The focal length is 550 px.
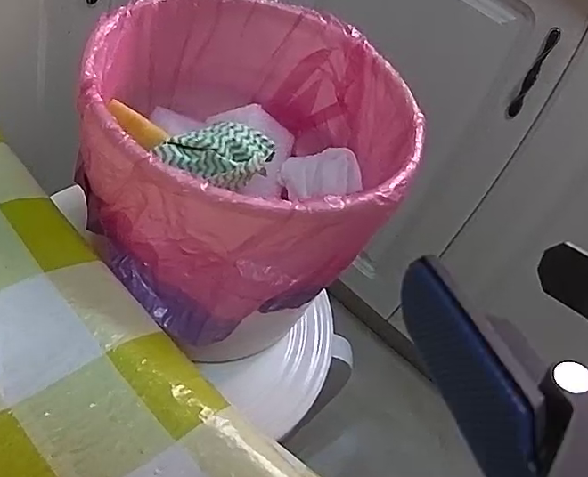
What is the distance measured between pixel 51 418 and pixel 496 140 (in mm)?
637

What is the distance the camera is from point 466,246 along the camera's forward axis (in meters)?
0.81

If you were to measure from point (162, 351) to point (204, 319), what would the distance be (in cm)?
5.1

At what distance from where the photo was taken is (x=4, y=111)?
0.55 metres

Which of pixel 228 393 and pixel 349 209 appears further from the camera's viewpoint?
pixel 228 393

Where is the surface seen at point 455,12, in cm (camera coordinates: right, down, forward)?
(21.6, -27.2, 63.9)

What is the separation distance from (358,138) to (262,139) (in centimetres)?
9.4

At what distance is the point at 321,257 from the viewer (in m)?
0.33

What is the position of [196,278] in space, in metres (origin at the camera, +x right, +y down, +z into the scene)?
(-0.056, 0.024, 0.319)

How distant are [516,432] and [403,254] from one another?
83.2 centimetres

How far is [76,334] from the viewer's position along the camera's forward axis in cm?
26.4

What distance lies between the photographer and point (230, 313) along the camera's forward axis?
0.33 meters

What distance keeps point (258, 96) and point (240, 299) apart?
0.23 m

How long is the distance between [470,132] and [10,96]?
1.930 ft

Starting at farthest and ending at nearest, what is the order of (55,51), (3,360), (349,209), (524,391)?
(55,51) > (349,209) > (3,360) > (524,391)

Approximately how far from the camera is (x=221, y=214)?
28.0cm

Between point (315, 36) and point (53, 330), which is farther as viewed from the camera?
point (315, 36)

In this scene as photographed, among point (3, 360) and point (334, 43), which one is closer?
point (3, 360)

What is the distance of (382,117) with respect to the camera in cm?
41.5

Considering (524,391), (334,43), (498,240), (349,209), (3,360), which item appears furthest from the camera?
(498,240)

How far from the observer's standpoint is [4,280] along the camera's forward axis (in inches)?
10.41

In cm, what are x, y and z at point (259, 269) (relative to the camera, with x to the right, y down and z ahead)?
(-1.9, 1.7, 31.0)

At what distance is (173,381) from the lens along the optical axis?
27.2 cm
